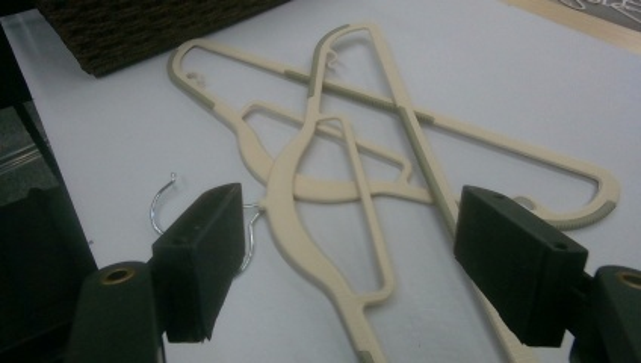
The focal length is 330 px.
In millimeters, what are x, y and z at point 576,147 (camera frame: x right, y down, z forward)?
(204, -27, 259)

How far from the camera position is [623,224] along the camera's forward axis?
8.52 inches

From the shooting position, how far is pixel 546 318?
0.072 meters

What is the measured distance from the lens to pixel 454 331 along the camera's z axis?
18.1 cm

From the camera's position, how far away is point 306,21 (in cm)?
39.0

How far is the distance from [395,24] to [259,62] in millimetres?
167

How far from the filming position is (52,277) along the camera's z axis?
0.292 m

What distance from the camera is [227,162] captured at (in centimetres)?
26.2

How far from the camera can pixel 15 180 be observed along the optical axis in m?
1.125

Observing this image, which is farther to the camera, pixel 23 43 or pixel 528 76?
pixel 23 43

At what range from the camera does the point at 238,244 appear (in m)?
0.094

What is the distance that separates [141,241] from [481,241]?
21.3 centimetres

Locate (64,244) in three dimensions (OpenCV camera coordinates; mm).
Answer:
(-246, 61, 313)

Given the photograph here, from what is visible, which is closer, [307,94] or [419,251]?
[419,251]

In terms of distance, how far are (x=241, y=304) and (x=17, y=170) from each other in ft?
4.608

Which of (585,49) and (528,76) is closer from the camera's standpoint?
(528,76)

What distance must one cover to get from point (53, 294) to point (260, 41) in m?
0.315
